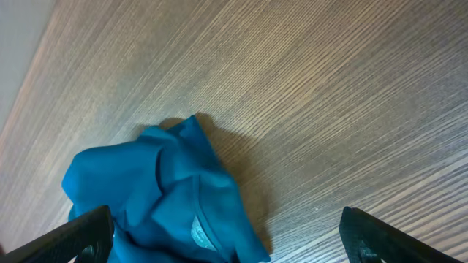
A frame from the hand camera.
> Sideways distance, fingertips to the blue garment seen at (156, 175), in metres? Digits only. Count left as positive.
+0.084
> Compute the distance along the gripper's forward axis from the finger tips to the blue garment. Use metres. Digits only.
0.146
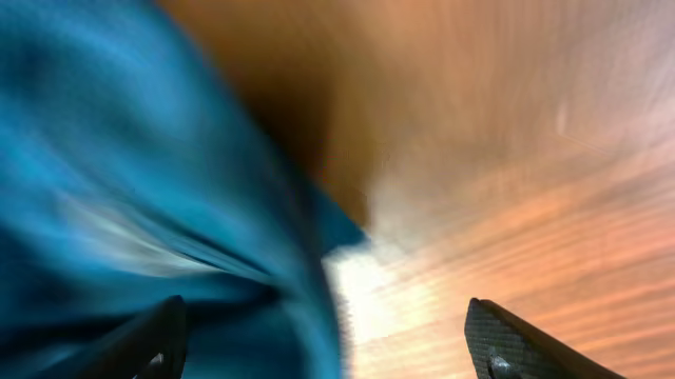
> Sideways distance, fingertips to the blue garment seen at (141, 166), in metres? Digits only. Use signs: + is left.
+0.086
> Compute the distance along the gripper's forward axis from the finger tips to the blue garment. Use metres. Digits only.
0.069
